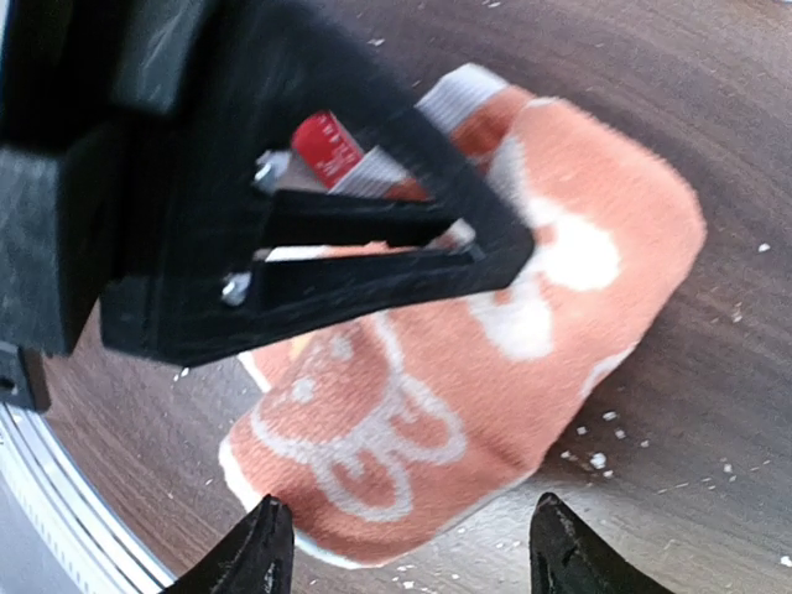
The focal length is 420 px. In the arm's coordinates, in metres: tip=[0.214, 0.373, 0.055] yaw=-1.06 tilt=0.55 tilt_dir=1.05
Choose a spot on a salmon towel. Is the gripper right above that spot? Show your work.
Salmon towel: pixel (394, 420)
Going straight down, the gripper lands at: (411, 516)
Gap right in the image ≈ -0.004 m
Gap up in the image ≈ 0.025 m
Image right, in the arm's axes = (cos(yaw), sin(yaw)) = (cos(-1.06), sin(-1.06)) = (0.489, -0.872)
Image up, in the arm's axes = (-sin(yaw), cos(yaw)) = (0.872, 0.489)
Move = gap right × image right + gap up × image up = -0.004 × (0.489, -0.872) + 0.025 × (0.872, 0.489) = (0.020, 0.016) m
New position = tip + move = (0.214, 0.373) + (0.020, 0.016) = (0.234, 0.389) m
Distance to move = √(0.020² + 0.016²) = 0.026 m
Lined up (within 0.02 m)? 0.026 ≥ 0.02, so no
